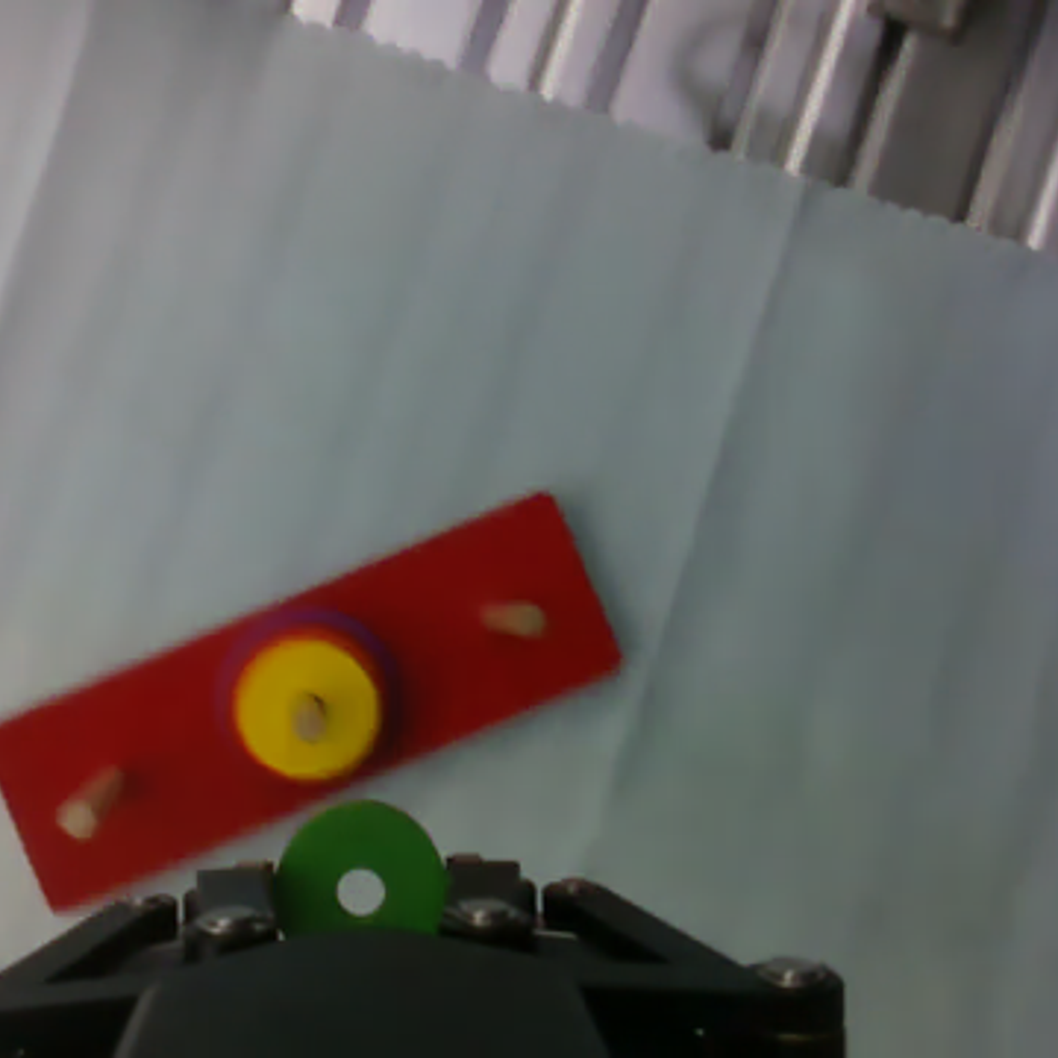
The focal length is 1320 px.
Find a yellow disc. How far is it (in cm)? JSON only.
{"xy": [304, 686], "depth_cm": 35.0}
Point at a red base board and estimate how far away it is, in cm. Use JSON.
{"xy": [142, 721], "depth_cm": 37.6}
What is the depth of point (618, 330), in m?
0.399
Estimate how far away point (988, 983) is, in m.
0.403
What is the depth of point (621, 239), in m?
0.400
